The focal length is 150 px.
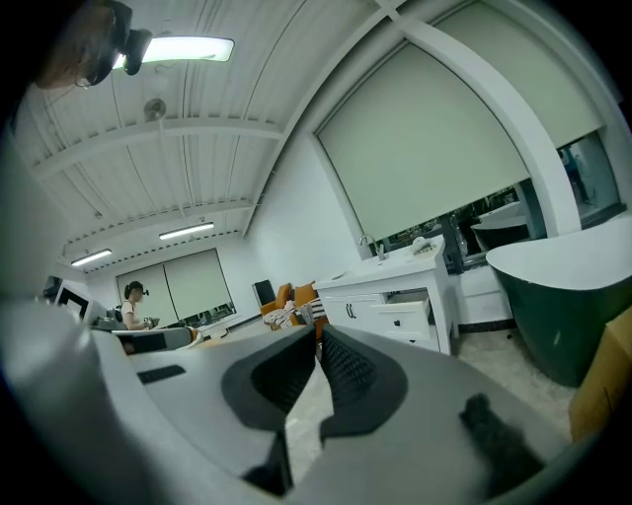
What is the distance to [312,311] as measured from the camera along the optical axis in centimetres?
160.9

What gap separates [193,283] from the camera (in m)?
3.639

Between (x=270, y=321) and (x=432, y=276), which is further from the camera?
(x=270, y=321)

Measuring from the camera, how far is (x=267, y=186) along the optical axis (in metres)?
2.813

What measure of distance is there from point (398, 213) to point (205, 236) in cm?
502.1

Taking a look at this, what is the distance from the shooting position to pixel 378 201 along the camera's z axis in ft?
4.570

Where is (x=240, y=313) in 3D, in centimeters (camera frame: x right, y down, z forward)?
(-236.8, 184.1, 401.7)

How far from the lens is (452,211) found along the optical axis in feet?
3.139

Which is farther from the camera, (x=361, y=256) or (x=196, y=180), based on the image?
(x=196, y=180)

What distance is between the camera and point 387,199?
1.317 metres

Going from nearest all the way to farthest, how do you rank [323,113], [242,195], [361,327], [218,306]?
[361,327], [323,113], [242,195], [218,306]

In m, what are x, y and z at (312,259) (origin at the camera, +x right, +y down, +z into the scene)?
(-0.093, 0.111, 2.173)

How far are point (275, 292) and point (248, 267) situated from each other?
131.6 cm

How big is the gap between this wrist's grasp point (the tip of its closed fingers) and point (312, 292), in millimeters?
2086

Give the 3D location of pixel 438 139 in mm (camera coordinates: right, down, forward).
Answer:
(955, -900, 818)

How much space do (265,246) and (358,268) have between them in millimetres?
2842

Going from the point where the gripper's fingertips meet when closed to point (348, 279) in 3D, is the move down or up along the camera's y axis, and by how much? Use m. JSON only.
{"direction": "down", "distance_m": 0.135}

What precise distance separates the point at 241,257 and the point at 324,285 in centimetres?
407.0

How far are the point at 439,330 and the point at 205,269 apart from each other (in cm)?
529.2

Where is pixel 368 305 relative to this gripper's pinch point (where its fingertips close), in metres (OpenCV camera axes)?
(0.350, 0.311, 0.857)

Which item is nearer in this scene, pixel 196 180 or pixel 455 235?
pixel 455 235

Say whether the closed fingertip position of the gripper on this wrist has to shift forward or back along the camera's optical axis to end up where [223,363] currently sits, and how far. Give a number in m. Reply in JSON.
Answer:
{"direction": "back", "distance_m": 0.057}

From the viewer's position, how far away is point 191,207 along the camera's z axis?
246.1cm

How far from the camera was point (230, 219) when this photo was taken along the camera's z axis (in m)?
3.739

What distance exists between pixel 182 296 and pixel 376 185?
541.0 centimetres

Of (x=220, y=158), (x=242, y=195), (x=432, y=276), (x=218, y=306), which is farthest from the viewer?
(x=218, y=306)

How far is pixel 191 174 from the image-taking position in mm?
1781
